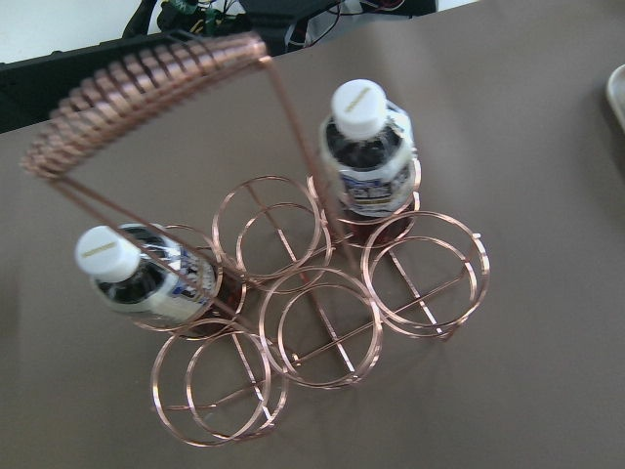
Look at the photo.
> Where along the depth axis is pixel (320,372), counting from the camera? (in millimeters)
428mm
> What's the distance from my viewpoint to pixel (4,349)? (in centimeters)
48.6cm
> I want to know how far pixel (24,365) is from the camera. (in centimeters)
47.6cm
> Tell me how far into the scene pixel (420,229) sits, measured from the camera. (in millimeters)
461mm
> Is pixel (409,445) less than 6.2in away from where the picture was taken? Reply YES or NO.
NO
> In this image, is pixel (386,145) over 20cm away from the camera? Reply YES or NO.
YES
